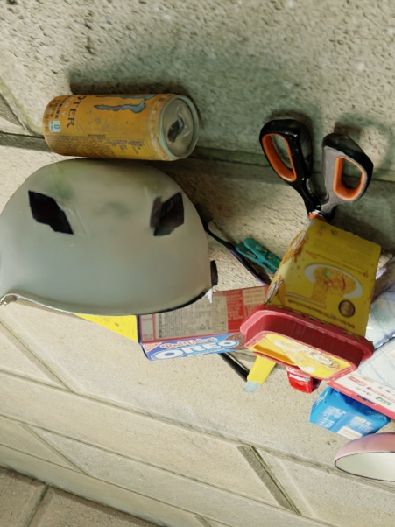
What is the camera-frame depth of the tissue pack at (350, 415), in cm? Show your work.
Opposite edges: (315, 401), (376, 432)
Physical size across the view ≈ 9.7 cm
Size in pixels = √((376 - 315)² + (432 - 401)²) = 68 px
Focal length ≈ 800 px
Distance from the camera = focal length × physical size / size in pixels = 800 × 9.7 / 68 = 114.1 cm
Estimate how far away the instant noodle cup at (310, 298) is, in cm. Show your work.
Opposite edges: (350, 233), (289, 367)
Physical size across the view ≈ 14.2 cm
Size in pixels = √((350 - 289)² + (367 - 233)²) = 147 px
Distance from the camera = focal length × physical size / size in pixels = 800 × 14.2 / 147 = 77.3 cm
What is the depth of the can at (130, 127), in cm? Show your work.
Opposite edges: (42, 127), (197, 127)
Physical size across the view ≈ 14.2 cm
Size in pixels = 197 - 42 = 155 px
Distance from the camera = focal length × physical size / size in pixels = 800 × 14.2 / 155 = 73.3 cm
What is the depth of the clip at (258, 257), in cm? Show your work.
Opposite edges: (239, 242), (277, 269)
Physical size across the view ≈ 5.2 cm
Size in pixels = √((277 - 239)² + (269 - 242)²) = 47 px
Distance from the camera = focal length × physical size / size in pixels = 800 × 5.2 / 47 = 88.5 cm
